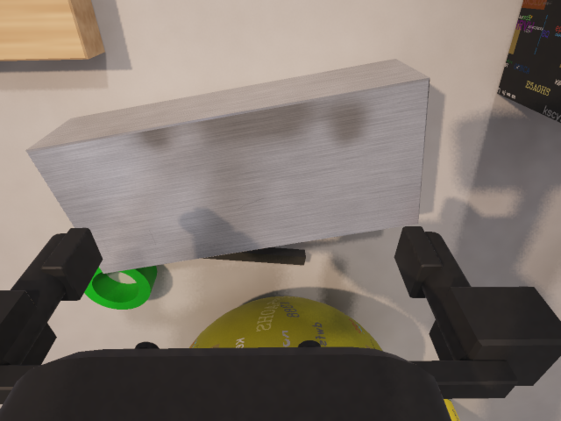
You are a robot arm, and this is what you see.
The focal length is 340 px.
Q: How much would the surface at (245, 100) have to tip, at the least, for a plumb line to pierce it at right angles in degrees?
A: 90
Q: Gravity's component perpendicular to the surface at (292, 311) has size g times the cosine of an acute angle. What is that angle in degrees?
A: 72
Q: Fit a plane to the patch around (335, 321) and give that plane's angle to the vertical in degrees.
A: 15
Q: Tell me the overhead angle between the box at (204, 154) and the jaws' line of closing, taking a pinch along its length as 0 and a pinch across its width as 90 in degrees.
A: 10
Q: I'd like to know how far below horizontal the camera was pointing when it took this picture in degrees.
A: 56
